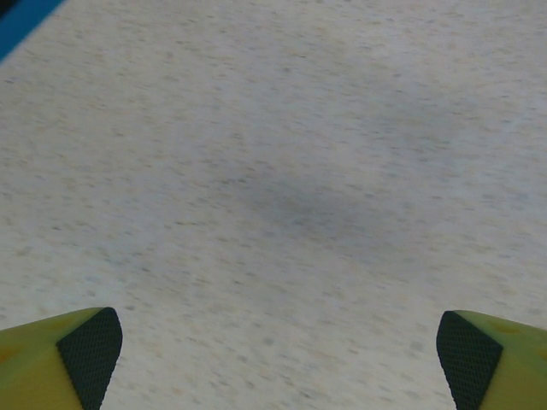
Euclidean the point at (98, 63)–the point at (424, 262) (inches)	12.3
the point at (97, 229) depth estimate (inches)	9.3
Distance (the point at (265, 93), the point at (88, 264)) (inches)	7.4
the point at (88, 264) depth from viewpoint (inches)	8.9
